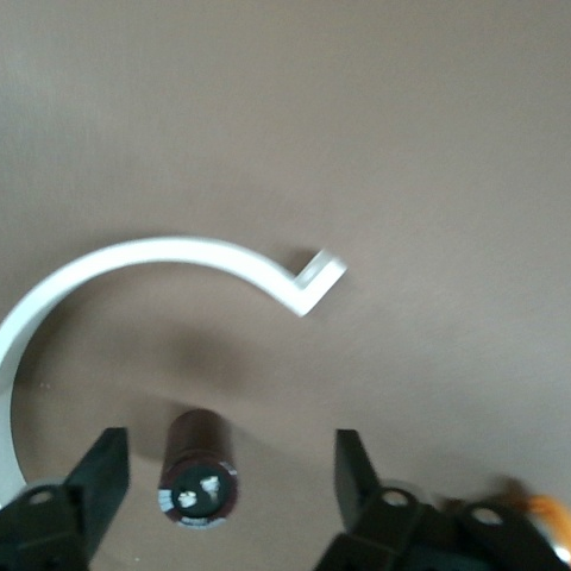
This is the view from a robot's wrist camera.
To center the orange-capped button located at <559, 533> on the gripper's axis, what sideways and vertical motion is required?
It's 14.5 cm to the right and 5.0 cm down in the gripper's frame.

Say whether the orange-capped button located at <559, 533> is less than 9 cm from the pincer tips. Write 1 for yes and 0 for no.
0

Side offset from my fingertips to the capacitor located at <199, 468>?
1.1 cm to the left, more or less.

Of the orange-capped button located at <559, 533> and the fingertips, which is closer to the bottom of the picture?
The orange-capped button located at <559, 533> is nearer the bottom of the picture than the fingertips.

